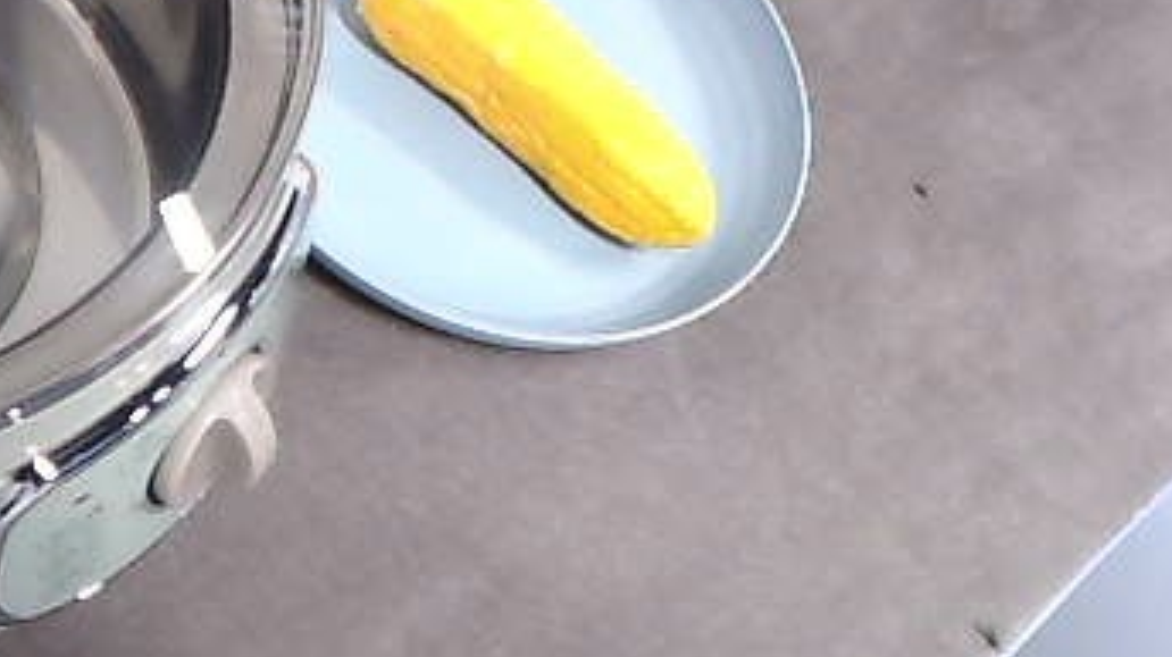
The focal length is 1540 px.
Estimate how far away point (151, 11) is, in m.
0.373
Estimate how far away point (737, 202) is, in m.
0.493
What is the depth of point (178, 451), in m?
0.315
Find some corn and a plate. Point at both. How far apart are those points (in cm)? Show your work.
Corn: pixel (444, 1), depth ≈ 46.2 cm
Plate: pixel (427, 219), depth ≈ 46.9 cm
Offset in the image plane ≈ 6.4 cm
Depth offset = 46.9 − 46.2 = 0.7 cm
Distance = √(offset in the image plane² + depth offset²) = √(6.4² + 0.7²) = 6.4 cm
